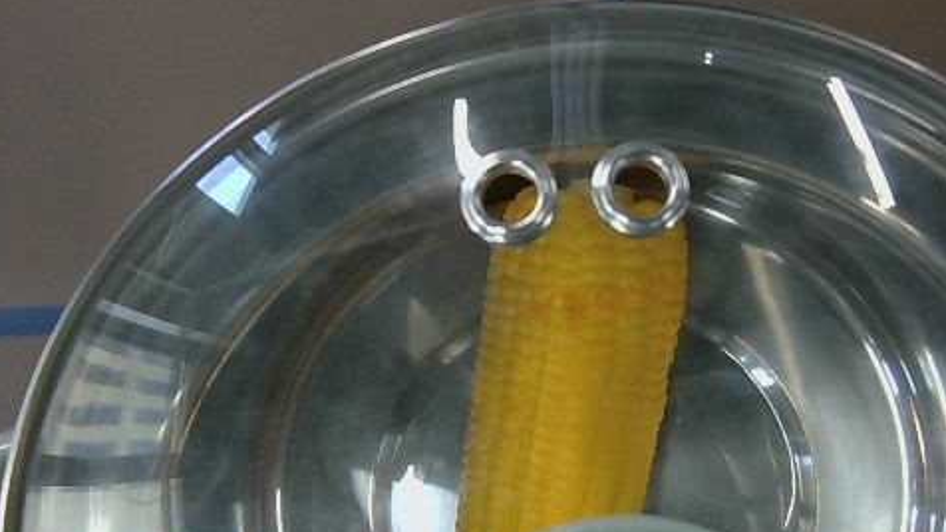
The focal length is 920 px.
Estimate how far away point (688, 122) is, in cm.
19.3
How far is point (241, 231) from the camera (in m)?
0.178
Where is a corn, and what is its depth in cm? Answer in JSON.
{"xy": [571, 390], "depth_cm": 22.0}
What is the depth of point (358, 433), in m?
0.269
